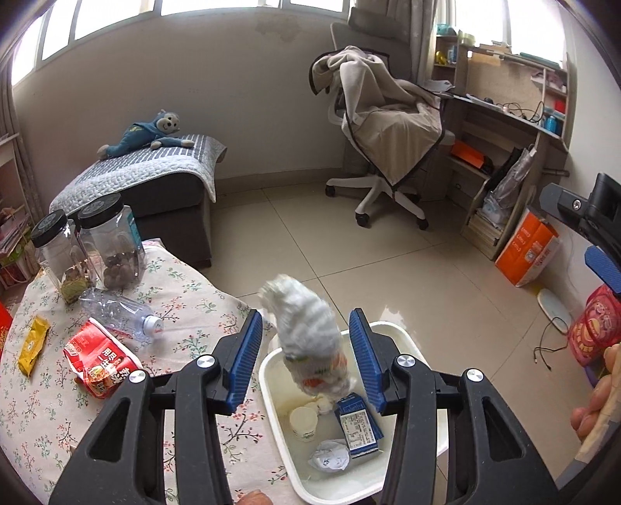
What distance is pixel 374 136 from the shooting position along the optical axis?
74.4 cm

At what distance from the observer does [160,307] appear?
13.10 inches

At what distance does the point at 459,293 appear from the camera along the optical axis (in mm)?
760

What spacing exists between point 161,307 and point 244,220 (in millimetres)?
741

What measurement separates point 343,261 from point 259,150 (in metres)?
0.767

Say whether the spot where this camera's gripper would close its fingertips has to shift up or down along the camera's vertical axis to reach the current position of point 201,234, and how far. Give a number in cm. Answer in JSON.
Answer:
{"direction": "up", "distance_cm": 10.5}

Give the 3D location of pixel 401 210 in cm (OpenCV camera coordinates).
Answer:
(51.3, -25.1, 120.5)

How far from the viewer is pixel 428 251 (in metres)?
0.940

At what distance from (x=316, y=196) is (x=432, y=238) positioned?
0.634 metres

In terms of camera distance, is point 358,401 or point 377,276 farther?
point 377,276

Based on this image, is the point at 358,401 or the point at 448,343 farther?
the point at 448,343

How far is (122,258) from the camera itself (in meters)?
0.327

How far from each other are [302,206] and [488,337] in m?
0.989

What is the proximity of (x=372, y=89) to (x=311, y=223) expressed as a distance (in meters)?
0.632

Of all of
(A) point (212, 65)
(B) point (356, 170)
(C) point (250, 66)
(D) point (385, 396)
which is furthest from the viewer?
(B) point (356, 170)

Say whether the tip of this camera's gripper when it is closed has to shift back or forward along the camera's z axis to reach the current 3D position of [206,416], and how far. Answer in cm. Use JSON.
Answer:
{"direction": "back", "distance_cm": 7.8}

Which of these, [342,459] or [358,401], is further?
[358,401]

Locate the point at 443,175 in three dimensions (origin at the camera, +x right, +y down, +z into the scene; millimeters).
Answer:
(878, -519, 1282)

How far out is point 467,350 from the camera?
0.574 metres

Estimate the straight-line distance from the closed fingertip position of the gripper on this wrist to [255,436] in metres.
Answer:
0.188

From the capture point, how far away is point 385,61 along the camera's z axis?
77.1cm

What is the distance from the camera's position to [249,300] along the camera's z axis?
0.695 metres

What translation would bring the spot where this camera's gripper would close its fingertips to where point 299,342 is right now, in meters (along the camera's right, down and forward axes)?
(-0.003, 0.006, -0.020)

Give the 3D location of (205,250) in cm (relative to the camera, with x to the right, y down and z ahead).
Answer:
(-32.1, -2.3, 72.3)

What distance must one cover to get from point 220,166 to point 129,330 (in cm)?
107.3

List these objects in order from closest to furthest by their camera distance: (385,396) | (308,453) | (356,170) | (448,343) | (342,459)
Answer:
(385,396) → (342,459) → (308,453) → (448,343) → (356,170)

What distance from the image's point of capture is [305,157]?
1.300 metres
